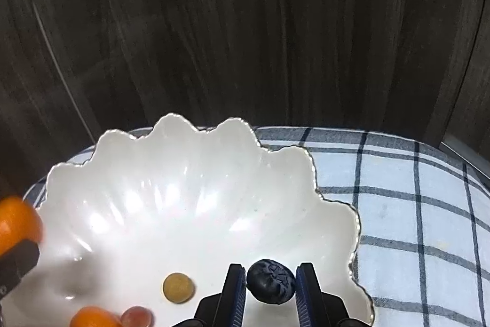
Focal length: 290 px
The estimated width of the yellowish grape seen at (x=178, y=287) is 1.0in.
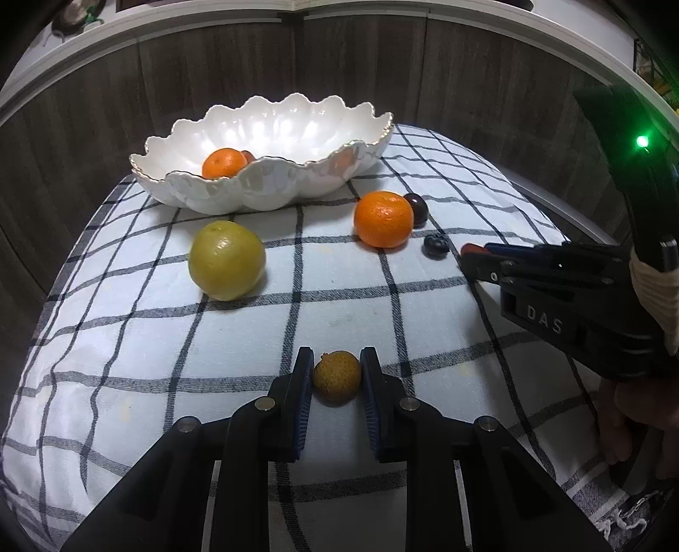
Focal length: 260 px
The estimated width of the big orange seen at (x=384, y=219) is 1.7in.
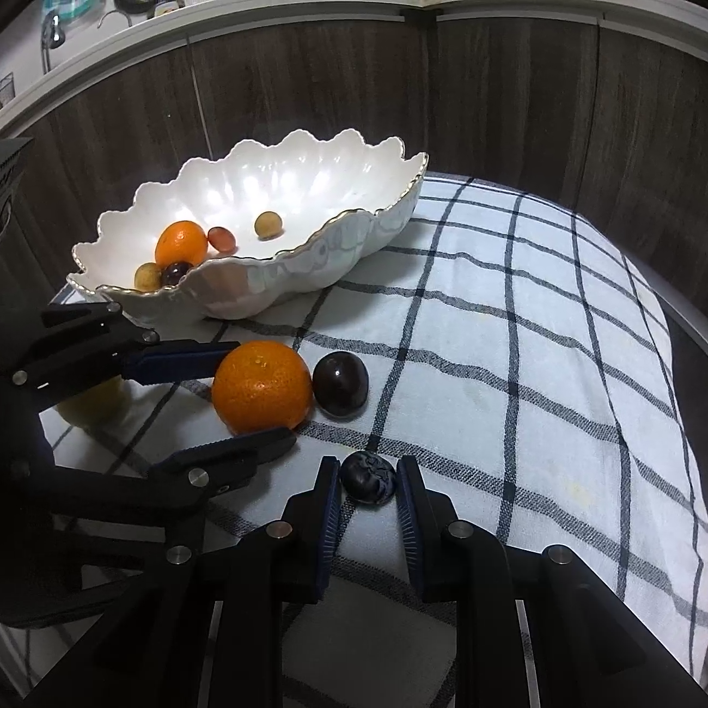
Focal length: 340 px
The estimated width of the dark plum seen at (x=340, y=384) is 1.0in.
